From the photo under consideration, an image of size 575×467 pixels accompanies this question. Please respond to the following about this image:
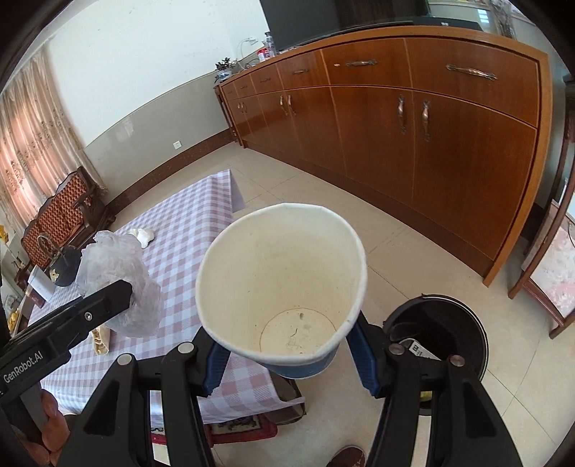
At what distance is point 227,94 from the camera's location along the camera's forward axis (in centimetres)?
164.0

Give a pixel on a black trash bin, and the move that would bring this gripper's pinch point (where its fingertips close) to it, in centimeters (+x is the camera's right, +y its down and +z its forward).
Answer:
(449, 334), offset (37.8, 17.1, 26.7)

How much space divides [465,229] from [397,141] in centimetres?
37.7

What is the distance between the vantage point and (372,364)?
0.067 m

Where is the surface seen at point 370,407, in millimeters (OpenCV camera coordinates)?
(214, 423, 444)

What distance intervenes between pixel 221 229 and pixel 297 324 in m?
0.276

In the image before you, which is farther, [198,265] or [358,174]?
[358,174]

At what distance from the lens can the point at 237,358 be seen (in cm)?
20.0

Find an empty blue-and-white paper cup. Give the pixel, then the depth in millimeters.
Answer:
(283, 283), 129 millimeters

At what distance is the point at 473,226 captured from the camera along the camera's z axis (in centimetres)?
52.7

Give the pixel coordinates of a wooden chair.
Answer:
(550, 266)

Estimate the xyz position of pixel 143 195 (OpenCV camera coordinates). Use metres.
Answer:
(-1.775, -0.625, 2.199)

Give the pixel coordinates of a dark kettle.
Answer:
(64, 266)

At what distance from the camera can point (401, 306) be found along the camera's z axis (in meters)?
0.390

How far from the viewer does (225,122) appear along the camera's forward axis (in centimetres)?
233.0

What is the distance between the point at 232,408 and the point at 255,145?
2.013m

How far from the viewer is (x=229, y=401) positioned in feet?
0.537

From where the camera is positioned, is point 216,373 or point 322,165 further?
point 322,165

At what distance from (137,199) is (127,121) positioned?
0.987m

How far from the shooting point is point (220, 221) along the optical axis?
38.6 centimetres

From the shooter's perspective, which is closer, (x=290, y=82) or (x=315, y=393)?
(x=315, y=393)
